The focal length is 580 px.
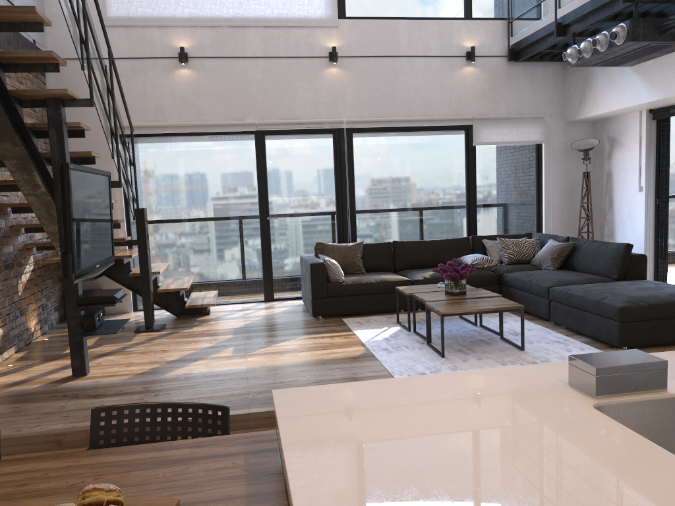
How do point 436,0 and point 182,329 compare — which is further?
point 436,0

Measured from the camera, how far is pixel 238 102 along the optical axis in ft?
22.2

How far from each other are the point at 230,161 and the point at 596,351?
4.48 meters

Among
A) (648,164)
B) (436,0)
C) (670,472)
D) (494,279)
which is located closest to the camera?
(670,472)

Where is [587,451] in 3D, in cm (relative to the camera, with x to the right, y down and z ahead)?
(50, 38, 116)

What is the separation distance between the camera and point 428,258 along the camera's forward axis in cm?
677

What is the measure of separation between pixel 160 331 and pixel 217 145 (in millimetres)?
2362

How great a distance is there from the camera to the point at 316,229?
715 centimetres

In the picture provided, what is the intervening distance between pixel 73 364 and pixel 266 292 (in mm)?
3032

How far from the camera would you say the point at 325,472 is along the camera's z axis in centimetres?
113

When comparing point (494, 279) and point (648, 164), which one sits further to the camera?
point (648, 164)

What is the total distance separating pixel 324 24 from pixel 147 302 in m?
3.77

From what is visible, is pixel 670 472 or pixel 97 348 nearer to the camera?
pixel 670 472

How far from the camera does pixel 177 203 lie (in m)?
6.83

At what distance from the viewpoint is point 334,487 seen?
1.06 meters

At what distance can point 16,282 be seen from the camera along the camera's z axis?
17.1 feet

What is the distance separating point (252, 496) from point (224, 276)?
578 cm

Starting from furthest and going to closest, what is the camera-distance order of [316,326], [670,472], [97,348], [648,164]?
[648,164], [316,326], [97,348], [670,472]

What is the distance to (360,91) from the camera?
6.99 metres

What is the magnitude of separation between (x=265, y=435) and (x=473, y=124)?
628cm

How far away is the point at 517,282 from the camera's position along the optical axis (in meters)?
5.86

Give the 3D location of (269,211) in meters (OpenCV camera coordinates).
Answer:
(-0.81, -0.60, 7.04)

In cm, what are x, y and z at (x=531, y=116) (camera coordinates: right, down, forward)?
(244, -182, 734)
